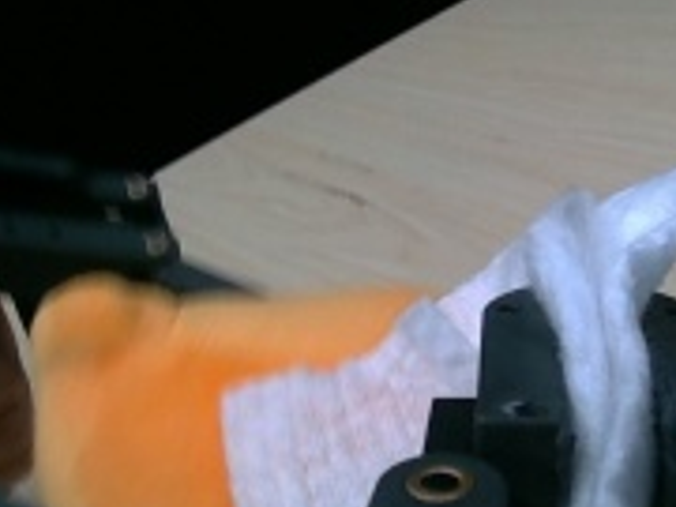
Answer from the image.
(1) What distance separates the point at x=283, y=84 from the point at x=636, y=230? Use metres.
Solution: 0.842
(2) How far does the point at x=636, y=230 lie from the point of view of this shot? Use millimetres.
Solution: 100
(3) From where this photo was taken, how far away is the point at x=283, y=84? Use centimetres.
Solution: 91.8
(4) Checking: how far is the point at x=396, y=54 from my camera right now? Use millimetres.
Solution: 638
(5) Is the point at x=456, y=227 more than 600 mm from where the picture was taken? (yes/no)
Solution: no
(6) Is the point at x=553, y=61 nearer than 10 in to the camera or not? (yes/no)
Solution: no
